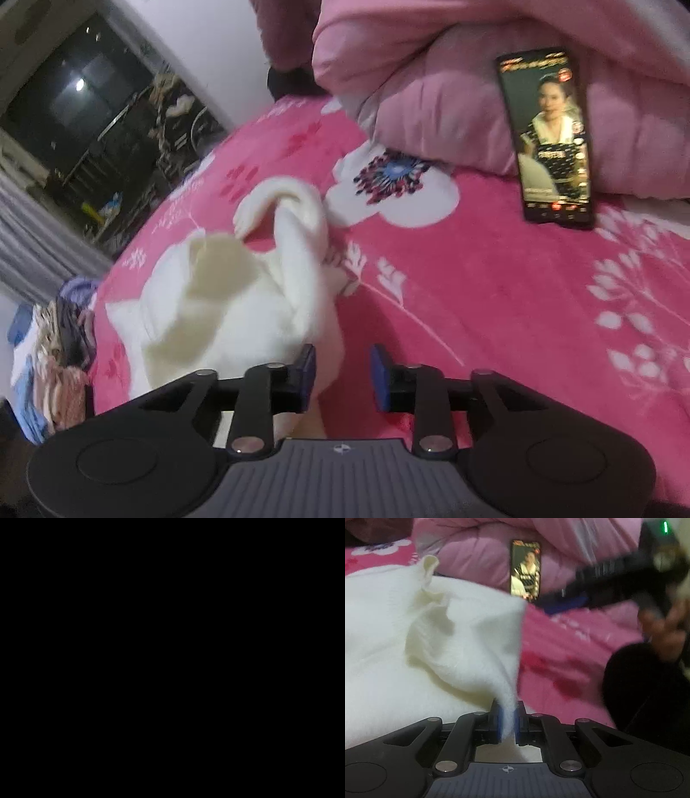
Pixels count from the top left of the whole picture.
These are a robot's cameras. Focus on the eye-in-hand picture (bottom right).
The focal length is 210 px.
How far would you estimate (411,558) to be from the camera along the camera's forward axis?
20.47 inches

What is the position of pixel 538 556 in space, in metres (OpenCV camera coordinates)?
(0.052, -0.239, 0.455)

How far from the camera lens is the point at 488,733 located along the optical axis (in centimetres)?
9.3

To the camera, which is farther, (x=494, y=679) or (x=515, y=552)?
(x=515, y=552)

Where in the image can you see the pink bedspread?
[567,651]

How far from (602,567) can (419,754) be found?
206mm

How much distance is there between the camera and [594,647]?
43.4 cm

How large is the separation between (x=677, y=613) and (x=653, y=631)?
1.50 inches

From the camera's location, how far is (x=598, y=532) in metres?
0.42

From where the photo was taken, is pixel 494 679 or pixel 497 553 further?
pixel 497 553

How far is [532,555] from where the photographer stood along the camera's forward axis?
1.481ft

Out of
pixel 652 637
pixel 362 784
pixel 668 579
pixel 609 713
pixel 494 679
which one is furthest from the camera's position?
pixel 609 713

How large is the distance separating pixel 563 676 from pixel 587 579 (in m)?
0.19

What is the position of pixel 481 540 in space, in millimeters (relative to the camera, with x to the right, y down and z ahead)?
(-78, -259, 409)

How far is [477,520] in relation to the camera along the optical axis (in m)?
0.40

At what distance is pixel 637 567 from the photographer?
0.546ft

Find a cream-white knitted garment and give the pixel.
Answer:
(376,645)

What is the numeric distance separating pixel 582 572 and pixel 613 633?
381mm

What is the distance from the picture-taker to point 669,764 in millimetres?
54
